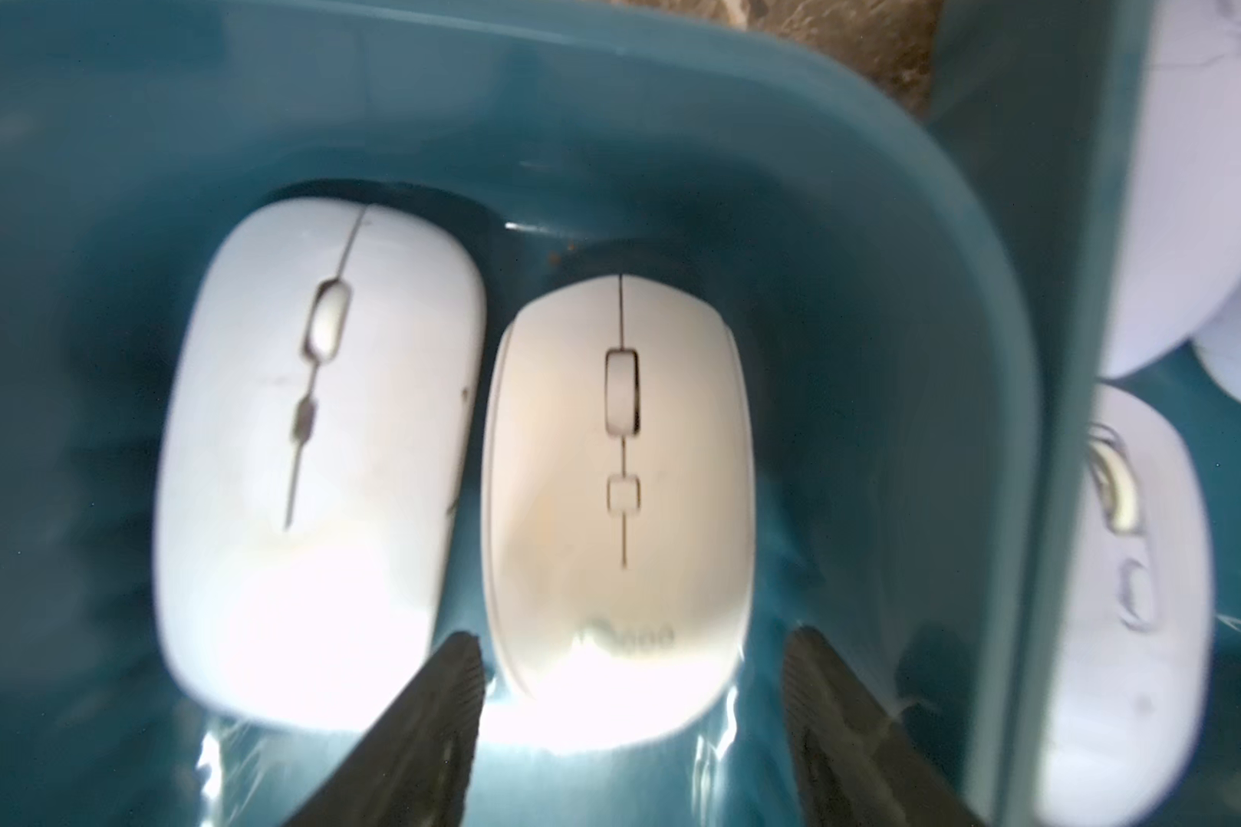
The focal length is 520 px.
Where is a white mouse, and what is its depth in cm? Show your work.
Pixel: (325, 377)
Edge pixels: (266, 723), (356, 204)
Apparent size = √((356 - 266)² + (723 - 204)²) = 527 px
Real size ≈ 10.3 cm
Depth = focal length × real size / apparent size = 520 × 10.3 / 527 = 10.2 cm
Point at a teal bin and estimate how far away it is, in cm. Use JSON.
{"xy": [136, 87], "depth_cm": 7.3}
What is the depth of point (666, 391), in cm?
10.9
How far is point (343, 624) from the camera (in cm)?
10.4
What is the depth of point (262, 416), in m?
0.098
